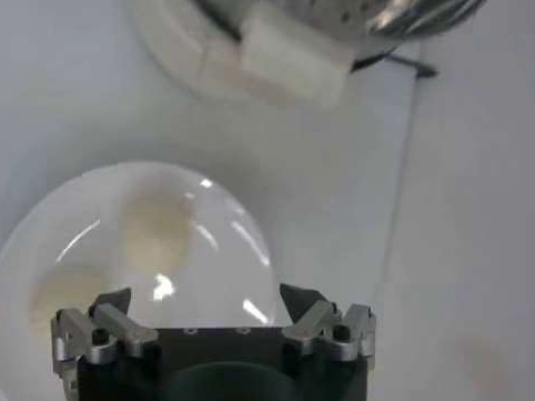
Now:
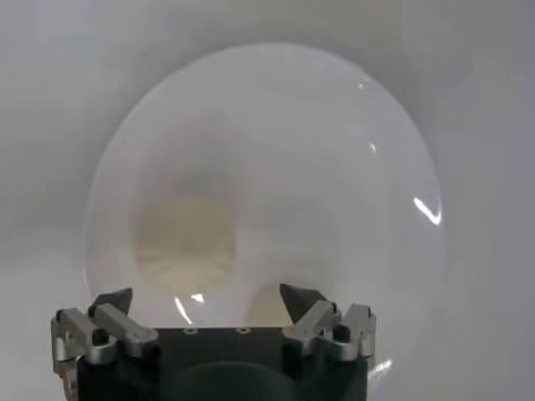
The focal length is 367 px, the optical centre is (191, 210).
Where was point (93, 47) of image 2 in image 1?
[13, 149]
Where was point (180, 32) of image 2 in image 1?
[84, 143]
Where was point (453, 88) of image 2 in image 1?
[295, 195]
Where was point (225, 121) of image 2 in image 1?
[113, 212]
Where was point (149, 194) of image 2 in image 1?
[46, 265]
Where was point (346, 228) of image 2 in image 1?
[204, 296]
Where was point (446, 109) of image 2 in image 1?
[289, 210]
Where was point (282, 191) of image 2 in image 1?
[155, 266]
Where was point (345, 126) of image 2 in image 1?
[207, 220]
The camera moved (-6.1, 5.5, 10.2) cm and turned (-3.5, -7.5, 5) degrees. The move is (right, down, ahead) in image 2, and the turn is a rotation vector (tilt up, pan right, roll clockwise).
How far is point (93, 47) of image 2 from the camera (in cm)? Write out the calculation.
Match in image 1: (13, 149)
Lens distortion: small
Corrected for the turn = (13, 149) rotated by (3.5, 7.5, -5) degrees = (62, 143)
Shift in y = 143 − 47 = 96 px
Pixels from centre = 143 − 210 = -67 px
Depth = (focal length × move down − pixels from centre × move ahead) / shift = (367 × 5.5 − (-67) × 10.2) / 96 = (2018.5 − (-683.4)) / 96 = 2701.9 / 96 = 28.1 cm
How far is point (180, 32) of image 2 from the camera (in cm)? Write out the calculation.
Match in image 1: (84, 143)
Lens distortion: small
Corrected for the turn = (84, 143) rotated by (3.5, 7.5, -5) degrees = (127, 129)
Shift in y = 129 − 32 = 97 px
Pixels from centre = 129 − 210 = -81 px
Depth = (focal length × move down − pixels from centre × move ahead) / shift = (367 × 5.5 − (-81) × 10.2) / 97 = (2018.5 − (-826.2)) / 97 = 2844.7 / 97 = 29.3 cm
